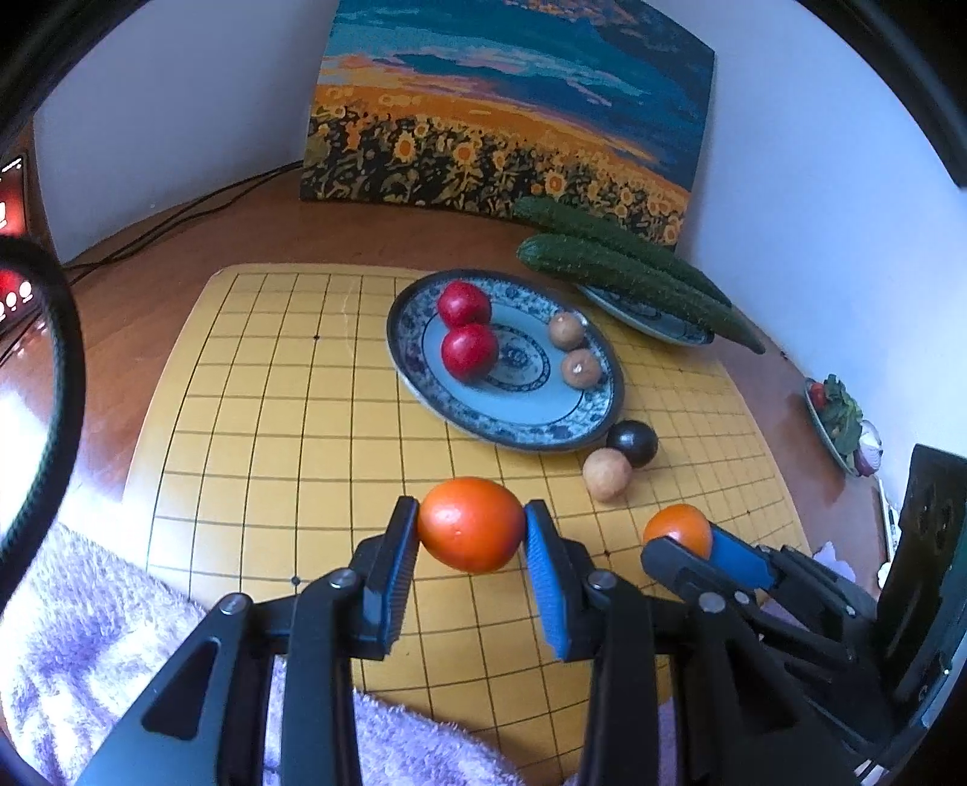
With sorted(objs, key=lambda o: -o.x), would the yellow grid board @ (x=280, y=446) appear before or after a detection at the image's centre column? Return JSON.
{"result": "after"}

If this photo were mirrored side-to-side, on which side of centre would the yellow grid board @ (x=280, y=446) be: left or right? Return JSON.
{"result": "right"}

